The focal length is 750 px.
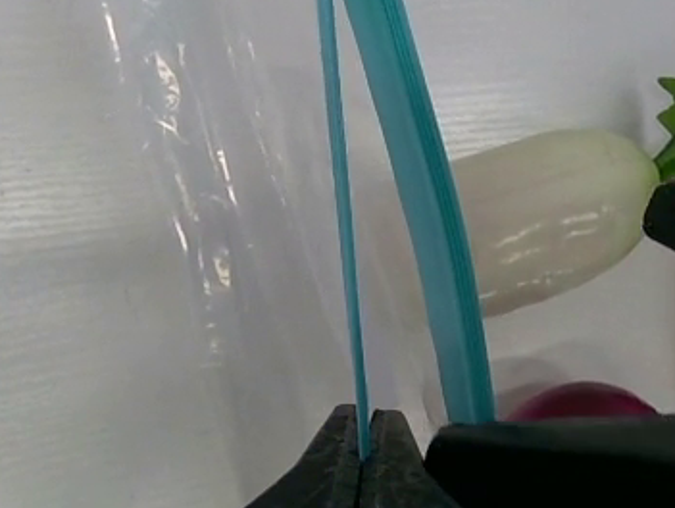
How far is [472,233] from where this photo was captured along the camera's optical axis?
0.249 meters

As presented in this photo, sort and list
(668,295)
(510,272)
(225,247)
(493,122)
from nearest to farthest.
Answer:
1. (510,272)
2. (225,247)
3. (493,122)
4. (668,295)

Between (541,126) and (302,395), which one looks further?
(541,126)

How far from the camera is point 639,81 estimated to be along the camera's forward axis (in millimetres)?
321

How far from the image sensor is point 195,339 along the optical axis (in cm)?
27.4

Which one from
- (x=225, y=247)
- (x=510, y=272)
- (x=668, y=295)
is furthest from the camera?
(x=668, y=295)

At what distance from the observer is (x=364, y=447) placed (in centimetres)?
11.7

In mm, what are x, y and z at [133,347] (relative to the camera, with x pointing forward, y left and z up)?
(268, 71, -33)

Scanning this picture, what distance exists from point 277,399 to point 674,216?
16.3 centimetres

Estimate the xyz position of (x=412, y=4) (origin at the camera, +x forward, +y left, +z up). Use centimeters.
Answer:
(29.5, -2.9, 9.4)

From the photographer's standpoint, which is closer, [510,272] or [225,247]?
[510,272]

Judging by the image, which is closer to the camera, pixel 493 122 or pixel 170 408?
pixel 170 408

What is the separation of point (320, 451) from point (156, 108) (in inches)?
7.28

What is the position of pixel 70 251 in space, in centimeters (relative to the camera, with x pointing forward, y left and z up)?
(26.3, 9.0, 0.0)

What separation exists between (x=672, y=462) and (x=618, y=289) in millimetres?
256

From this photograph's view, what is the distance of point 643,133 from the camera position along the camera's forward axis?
32.1cm

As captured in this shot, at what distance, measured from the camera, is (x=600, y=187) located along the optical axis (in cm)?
25.9

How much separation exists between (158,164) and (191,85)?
0.030 meters

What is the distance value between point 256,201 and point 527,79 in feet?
0.396

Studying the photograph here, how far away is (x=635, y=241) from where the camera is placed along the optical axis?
27.0cm

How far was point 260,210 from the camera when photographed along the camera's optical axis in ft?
0.917

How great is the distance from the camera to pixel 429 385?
0.296m
